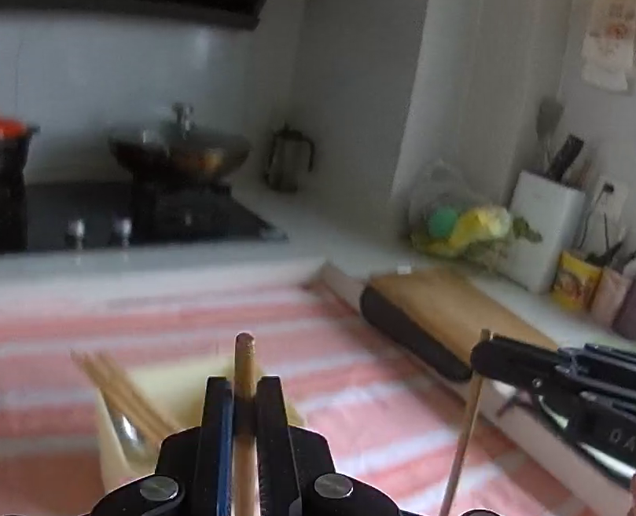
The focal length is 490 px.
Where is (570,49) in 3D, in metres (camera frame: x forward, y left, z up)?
(1.002, -0.639, 0.502)

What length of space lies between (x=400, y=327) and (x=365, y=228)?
0.440 metres

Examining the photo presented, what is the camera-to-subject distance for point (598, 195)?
3.229ft

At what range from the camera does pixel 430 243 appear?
107.4 cm

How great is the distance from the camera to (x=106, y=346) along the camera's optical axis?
615mm

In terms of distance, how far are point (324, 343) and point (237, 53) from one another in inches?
35.21

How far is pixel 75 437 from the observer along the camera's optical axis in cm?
45.4

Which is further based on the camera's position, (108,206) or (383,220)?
(383,220)

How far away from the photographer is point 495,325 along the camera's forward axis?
782 mm

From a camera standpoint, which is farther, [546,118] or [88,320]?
[546,118]

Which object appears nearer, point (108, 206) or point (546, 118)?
point (108, 206)

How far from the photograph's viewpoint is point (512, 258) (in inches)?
41.93

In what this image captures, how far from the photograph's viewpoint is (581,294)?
3.209 ft

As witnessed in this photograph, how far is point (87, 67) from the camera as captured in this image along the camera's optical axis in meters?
1.042

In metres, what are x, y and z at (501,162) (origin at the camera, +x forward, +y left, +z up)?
(1.057, -0.431, 0.219)

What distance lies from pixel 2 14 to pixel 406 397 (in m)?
1.173

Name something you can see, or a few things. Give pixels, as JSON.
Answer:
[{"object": "single wooden chopstick", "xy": [243, 455]}]

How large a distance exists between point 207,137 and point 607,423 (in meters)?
0.946
